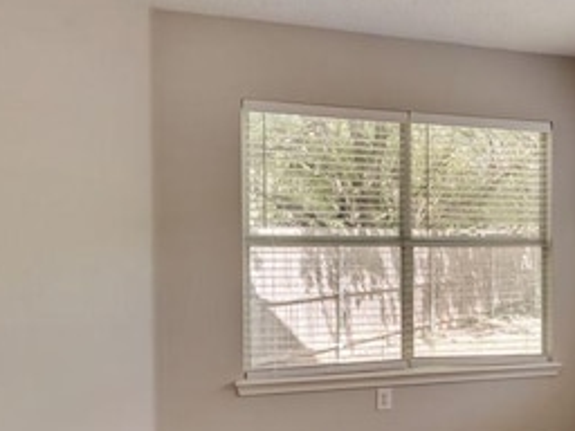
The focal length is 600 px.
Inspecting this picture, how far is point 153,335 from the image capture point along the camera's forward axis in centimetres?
343

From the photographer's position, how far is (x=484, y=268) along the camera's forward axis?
11.5 feet

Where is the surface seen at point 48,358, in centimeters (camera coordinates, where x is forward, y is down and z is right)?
(307, 66, -102)

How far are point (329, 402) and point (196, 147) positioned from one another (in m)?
1.58

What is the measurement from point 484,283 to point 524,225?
1.50 feet

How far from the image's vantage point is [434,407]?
3.41 m

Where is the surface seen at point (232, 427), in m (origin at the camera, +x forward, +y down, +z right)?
(3.40, 1.17, -0.27)

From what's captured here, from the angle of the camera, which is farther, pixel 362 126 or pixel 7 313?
pixel 362 126

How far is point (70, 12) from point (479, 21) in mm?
2008

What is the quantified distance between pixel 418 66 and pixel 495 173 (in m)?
0.79

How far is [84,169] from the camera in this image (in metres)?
3.26

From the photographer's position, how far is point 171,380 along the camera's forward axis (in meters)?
3.42

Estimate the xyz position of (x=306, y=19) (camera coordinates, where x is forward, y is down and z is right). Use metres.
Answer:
(3.45, -1.06, 0.14)

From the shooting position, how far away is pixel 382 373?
339 centimetres

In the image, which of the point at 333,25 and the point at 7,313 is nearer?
the point at 7,313

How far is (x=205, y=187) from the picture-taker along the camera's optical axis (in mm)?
3488

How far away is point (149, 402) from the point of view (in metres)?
3.40

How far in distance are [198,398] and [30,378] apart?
31.3 inches

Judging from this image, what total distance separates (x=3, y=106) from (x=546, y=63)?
2.88 meters

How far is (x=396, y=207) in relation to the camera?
138 inches
